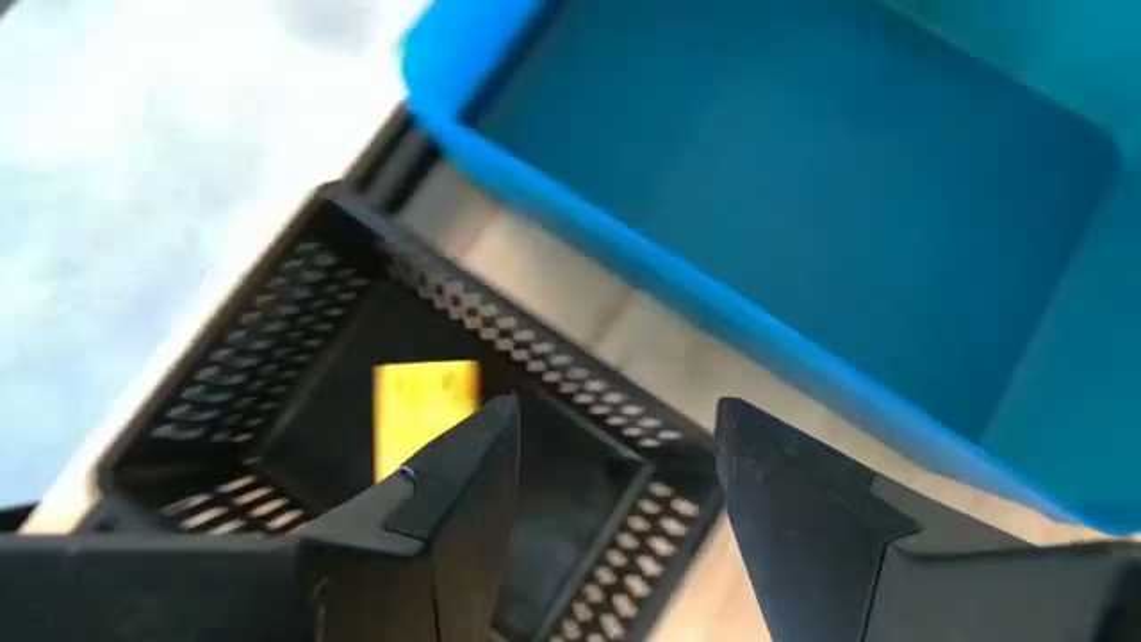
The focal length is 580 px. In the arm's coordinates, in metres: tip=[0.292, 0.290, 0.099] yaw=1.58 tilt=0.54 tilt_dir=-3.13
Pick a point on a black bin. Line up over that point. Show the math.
Black bin: pixel (268, 411)
Going straight down, the gripper lands at: (603, 433)
Gap right in the picture ~ -0.120 m
Gap up in the picture ~ 0.008 m
Picture right, in the arm's axes = (cos(yaw), sin(yaw)) = (cos(1.58), sin(1.58)) = (-0.009, 1.000)
Picture up, in the arm's axes = (-sin(yaw), cos(yaw)) = (-1.000, -0.009)
Move = gap right * picture right + gap up * picture up = -0.120 * (-0.009, 1.000) + 0.008 * (-1.000, -0.009) = (-0.007, -0.120) m
Target = tip + move = (0.292, 0.290) + (-0.007, -0.120) = (0.285, 0.170) m
Length of the move = sqrt((-0.007)**2 + (-0.120)**2) = 0.120 m
Lined up already (within 0.02 m)? 0.120 >= 0.02, so no
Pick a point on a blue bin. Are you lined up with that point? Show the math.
Blue bin: pixel (804, 197)
Going straight down, the gripper lands at: (603, 433)
Gap right in the picture ~ 0.084 m
Gap up in the picture ~ 0.095 m
Picture right, in the arm's axes = (cos(yaw), sin(yaw)) = (cos(1.58), sin(1.58)) = (-0.009, 1.000)
Picture up, in the arm's axes = (-sin(yaw), cos(yaw)) = (-1.000, -0.009)
Move = gap right * picture right + gap up * picture up = 0.084 * (-0.009, 1.000) + 0.095 * (-1.000, -0.009) = (-0.096, 0.083) m
Target = tip + move = (0.292, 0.290) + (-0.096, 0.083) = (0.196, 0.373) m
Length of the move = sqrt((-0.096)**2 + 0.083**2) = 0.127 m
Lined up (within 0.02 m)? 0.127 >= 0.02, so no
